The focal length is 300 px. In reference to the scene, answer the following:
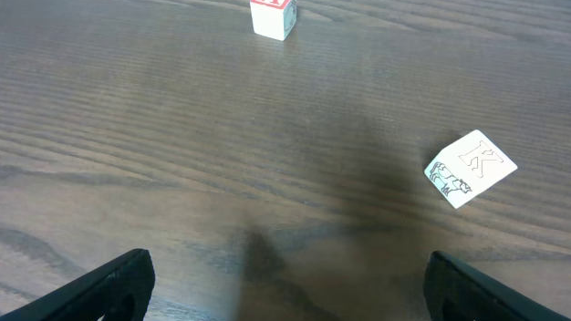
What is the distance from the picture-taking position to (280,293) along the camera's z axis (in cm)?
16.6

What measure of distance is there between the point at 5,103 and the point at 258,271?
0.243 m

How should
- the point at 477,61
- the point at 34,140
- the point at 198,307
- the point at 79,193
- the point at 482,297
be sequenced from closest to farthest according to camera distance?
the point at 482,297, the point at 198,307, the point at 79,193, the point at 34,140, the point at 477,61

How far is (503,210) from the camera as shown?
0.605 feet

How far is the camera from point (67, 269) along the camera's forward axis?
0.174 meters

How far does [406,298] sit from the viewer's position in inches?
6.41

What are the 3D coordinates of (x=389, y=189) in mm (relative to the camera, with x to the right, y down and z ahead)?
(67, 19, 193)

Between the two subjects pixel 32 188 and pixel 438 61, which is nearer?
pixel 32 188

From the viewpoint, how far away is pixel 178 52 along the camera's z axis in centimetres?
25.7

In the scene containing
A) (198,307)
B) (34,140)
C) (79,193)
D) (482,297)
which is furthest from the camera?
(34,140)

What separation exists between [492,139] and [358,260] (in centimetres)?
13.1

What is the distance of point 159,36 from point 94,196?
0.506ft

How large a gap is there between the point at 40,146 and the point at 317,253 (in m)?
0.213

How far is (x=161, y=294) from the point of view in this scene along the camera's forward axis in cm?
16.7

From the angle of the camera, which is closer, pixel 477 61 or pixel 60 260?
pixel 60 260

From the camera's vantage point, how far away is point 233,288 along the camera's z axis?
0.550 ft

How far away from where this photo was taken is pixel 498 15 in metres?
0.268

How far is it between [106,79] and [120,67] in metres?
0.017

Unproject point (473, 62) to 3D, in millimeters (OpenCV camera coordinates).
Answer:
(155, -81, 242)

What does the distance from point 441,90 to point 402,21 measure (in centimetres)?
8.3

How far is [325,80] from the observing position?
23.7 cm

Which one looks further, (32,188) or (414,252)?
(32,188)

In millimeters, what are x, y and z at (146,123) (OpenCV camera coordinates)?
(-105, -28, 222)
